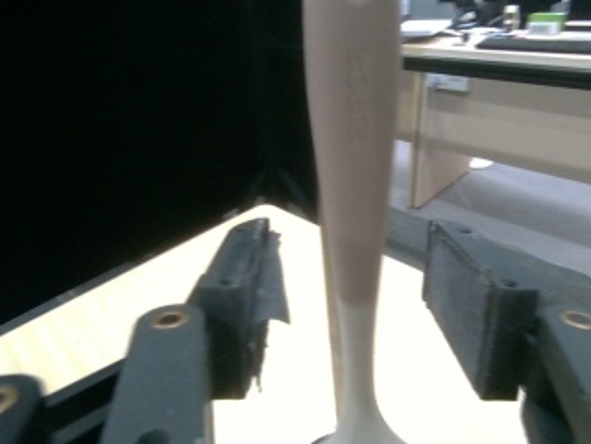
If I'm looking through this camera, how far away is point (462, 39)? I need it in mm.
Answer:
Approximately 1716 millimetres.
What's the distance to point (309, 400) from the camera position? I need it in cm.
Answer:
Roughly 42.2 centimetres from the viewpoint.
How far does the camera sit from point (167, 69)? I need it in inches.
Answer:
I'd estimate 44.8 inches.
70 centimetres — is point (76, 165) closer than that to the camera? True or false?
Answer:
false
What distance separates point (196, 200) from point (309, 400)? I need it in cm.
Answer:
Around 106.8 centimetres, point to point.
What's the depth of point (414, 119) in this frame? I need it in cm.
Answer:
Roughly 180.1 centimetres from the viewpoint.
